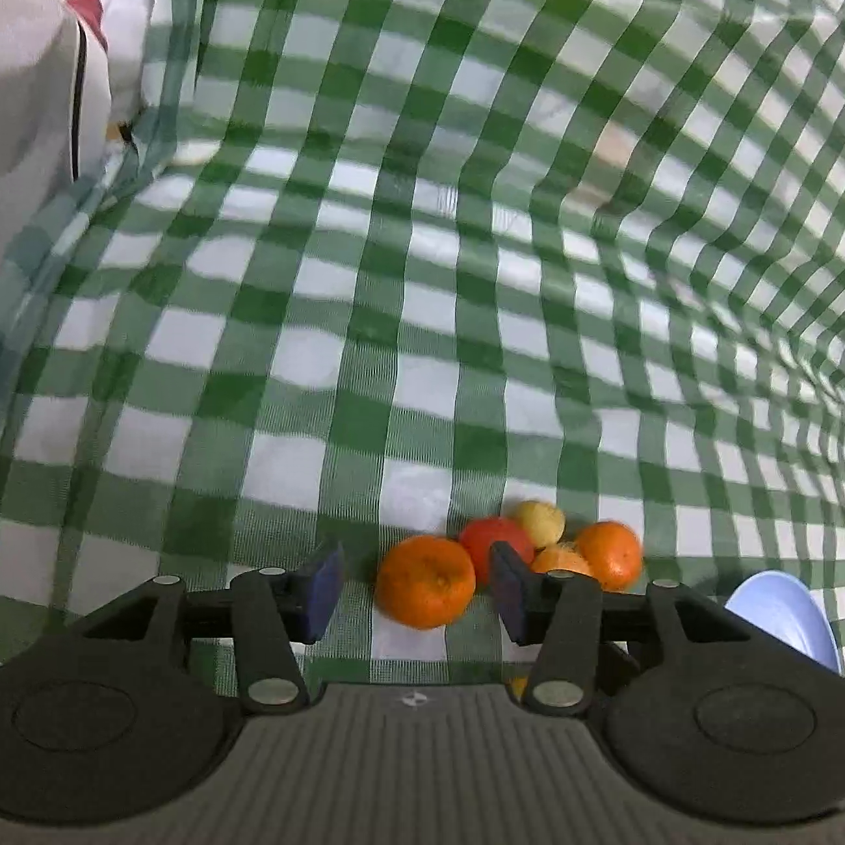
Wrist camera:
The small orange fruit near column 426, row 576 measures 38mm across.
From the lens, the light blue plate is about 245mm away.
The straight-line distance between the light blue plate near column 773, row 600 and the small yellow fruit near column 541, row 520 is 198mm.
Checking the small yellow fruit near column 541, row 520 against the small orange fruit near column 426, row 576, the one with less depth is the small orange fruit.
